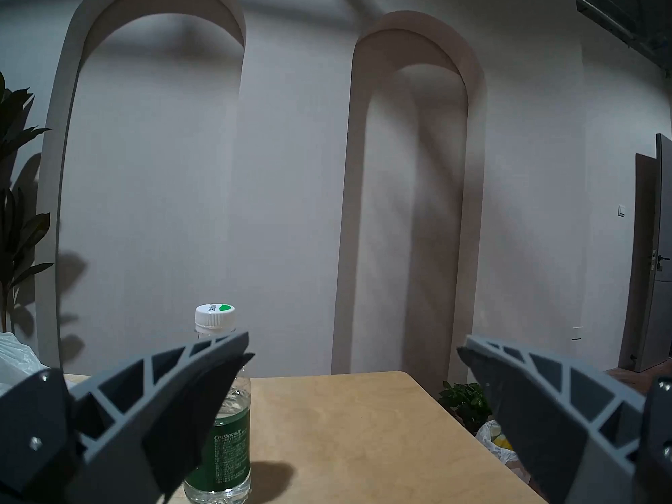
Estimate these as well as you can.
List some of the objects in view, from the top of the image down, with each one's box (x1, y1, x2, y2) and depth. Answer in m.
- green potted plant: [437, 381, 492, 435]; 1.583 m
- white plastic bag: [476, 420, 530, 484]; 1.062 m

